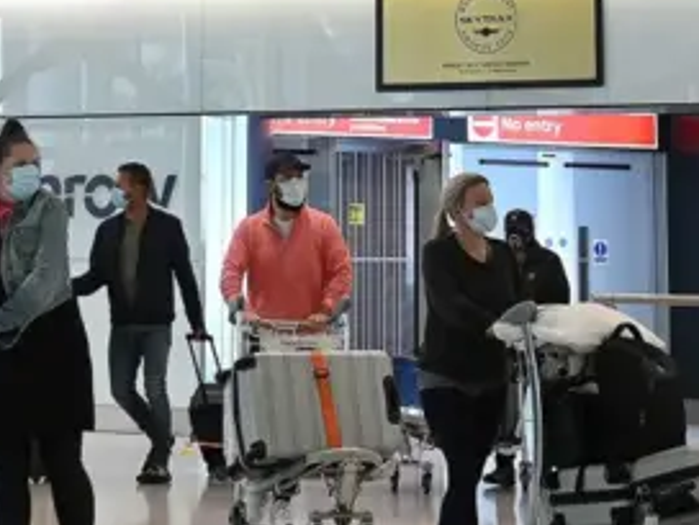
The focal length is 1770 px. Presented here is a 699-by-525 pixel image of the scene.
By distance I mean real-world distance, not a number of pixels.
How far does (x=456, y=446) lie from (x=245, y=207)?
22.0 ft

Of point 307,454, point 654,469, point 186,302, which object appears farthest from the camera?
point 186,302

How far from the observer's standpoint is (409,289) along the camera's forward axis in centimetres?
1334

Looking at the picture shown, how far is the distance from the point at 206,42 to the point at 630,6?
120 inches

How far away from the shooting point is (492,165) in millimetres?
12968

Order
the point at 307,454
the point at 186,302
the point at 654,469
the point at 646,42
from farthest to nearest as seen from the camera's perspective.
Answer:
the point at 646,42 > the point at 186,302 > the point at 307,454 > the point at 654,469

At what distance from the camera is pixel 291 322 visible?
27.5ft

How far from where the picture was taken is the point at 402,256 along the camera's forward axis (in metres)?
13.3

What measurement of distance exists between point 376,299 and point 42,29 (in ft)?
10.4

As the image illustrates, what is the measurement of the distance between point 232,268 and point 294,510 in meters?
1.21

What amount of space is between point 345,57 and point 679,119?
142 inches

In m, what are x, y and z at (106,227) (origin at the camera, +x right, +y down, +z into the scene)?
(-1.33, -0.19, 9.84)

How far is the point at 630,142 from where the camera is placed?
14.0 m

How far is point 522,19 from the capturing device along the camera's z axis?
460 inches

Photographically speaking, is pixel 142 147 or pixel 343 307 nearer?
pixel 343 307

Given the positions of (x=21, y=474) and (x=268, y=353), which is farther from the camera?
(x=268, y=353)

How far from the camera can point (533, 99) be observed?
11722 mm

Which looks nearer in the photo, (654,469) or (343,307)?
(654,469)

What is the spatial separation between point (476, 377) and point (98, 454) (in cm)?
583

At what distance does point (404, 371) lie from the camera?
45.4 feet

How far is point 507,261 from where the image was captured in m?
6.39

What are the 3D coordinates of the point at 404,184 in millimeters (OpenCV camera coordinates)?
(413, -586, 13234)

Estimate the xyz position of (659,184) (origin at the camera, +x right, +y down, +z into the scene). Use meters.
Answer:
(2.52, -0.64, 14.29)
